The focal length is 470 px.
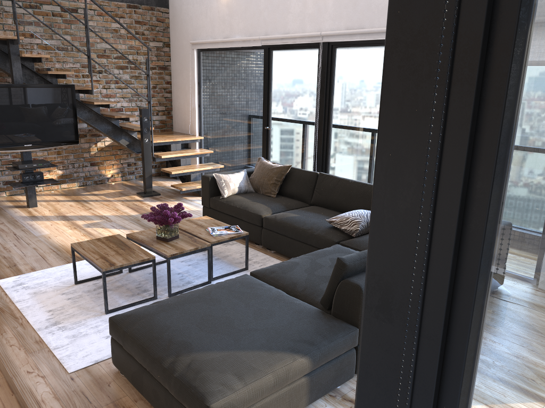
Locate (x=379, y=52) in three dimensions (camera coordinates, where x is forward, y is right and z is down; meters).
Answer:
(4.84, 1.10, -1.63)

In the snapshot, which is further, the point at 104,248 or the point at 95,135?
the point at 95,135

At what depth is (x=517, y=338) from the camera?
24.0 inches

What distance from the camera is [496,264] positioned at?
0.61 m

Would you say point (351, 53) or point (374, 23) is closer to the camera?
point (374, 23)

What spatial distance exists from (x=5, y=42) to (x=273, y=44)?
319cm

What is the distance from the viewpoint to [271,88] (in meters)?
6.13

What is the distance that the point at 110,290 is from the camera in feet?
12.2

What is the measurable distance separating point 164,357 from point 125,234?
3.03m

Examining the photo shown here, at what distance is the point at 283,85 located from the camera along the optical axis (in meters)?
5.95

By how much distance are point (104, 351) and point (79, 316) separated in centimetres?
53

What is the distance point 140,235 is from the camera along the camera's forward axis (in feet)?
13.0

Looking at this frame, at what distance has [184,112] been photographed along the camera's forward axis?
25.0 ft

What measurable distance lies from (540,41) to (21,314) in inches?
142

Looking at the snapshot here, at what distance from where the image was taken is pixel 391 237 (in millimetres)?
680

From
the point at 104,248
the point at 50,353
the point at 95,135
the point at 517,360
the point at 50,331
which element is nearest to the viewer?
the point at 517,360

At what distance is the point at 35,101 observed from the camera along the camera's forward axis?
5570 millimetres

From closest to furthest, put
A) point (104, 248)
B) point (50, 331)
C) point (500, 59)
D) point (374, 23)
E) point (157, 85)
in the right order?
1. point (500, 59)
2. point (50, 331)
3. point (104, 248)
4. point (374, 23)
5. point (157, 85)

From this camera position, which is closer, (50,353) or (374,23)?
(50,353)

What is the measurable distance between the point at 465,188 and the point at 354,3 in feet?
15.8

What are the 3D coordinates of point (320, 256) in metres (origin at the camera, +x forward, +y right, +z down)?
(3.52, 0.36, 0.34)

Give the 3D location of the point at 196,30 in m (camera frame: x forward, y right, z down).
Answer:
(7.00, -1.13, -2.69)

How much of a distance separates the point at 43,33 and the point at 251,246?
350cm
